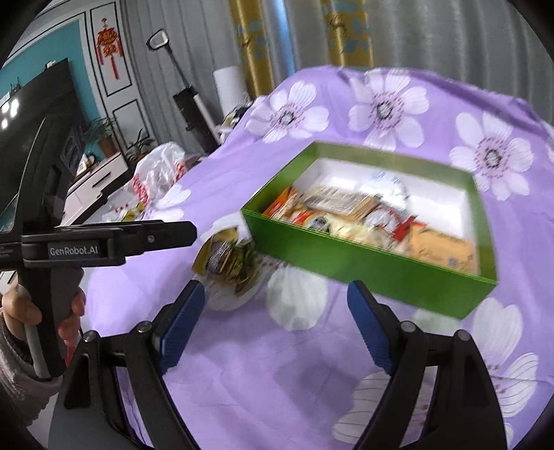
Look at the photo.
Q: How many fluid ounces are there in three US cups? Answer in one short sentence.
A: Three US cups is 24 US fluid ounces.
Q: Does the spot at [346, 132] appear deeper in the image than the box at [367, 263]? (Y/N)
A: Y.
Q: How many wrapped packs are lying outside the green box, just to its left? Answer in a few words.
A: Just one
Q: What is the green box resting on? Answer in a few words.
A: A purple flowered cloth
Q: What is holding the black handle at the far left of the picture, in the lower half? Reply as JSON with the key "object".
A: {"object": "hand"}
